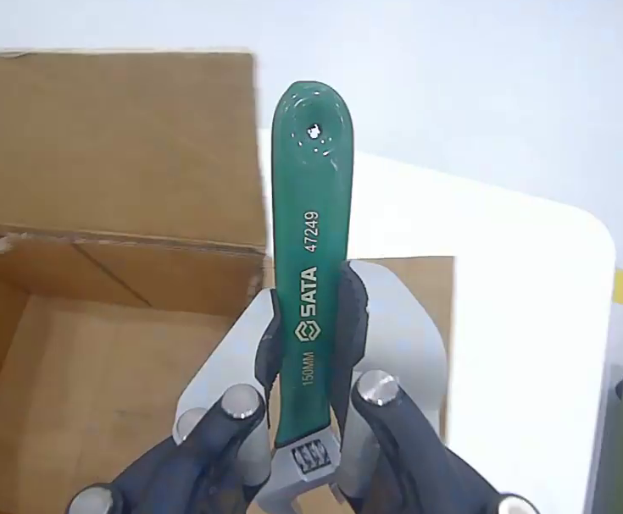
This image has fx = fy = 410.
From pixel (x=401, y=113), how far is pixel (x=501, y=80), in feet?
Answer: 1.2 feet.
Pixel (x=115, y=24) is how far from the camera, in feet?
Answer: 5.1 feet.
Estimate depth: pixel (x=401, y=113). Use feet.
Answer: 4.3 feet.
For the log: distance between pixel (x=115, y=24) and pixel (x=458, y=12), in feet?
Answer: 4.1 feet.
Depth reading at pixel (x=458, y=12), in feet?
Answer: 4.9 feet.
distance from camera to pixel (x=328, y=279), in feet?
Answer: 0.4 feet.
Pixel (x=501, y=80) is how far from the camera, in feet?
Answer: 4.5 feet.
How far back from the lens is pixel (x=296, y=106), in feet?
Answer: 0.4 feet.
